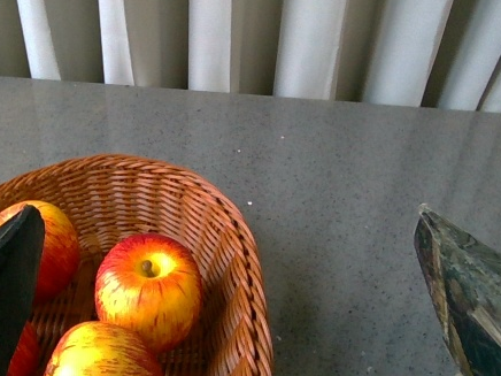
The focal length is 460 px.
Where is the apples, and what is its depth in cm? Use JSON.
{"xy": [147, 290], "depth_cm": 27.8}
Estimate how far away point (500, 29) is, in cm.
58.8
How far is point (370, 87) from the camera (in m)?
0.691
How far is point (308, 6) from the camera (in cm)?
60.6
